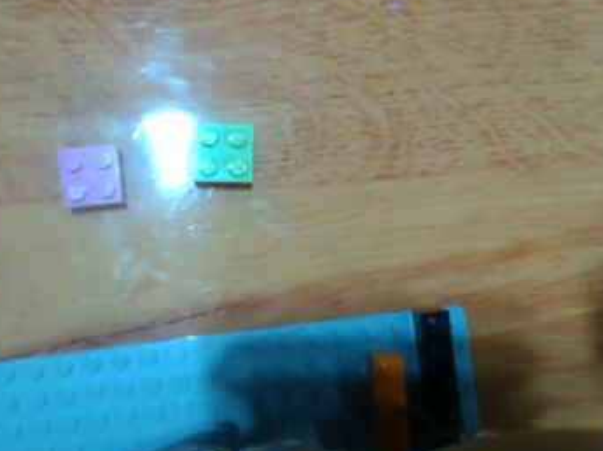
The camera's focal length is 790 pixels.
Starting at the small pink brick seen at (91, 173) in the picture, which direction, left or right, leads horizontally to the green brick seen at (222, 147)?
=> Right
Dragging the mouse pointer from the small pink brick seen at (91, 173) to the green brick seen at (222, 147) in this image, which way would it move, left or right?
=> Right
